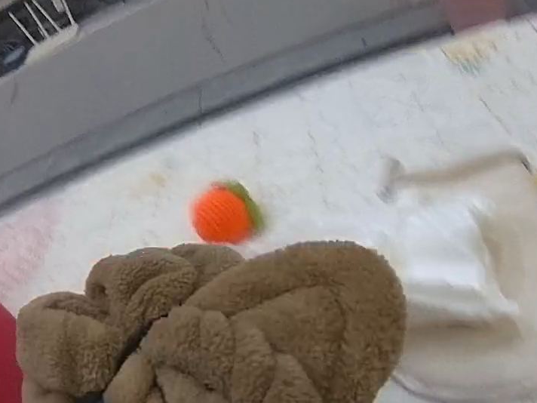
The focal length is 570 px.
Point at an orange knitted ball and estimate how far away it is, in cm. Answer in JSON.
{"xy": [226, 213], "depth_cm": 38.0}
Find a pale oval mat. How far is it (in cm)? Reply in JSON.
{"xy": [534, 321], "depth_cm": 24.9}
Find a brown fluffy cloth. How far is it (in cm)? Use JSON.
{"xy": [226, 367], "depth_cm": 10.6}
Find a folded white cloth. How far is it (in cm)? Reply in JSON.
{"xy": [451, 261], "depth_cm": 25.4}
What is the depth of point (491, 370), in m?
0.246
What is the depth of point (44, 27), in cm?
164.2
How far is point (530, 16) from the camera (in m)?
1.191
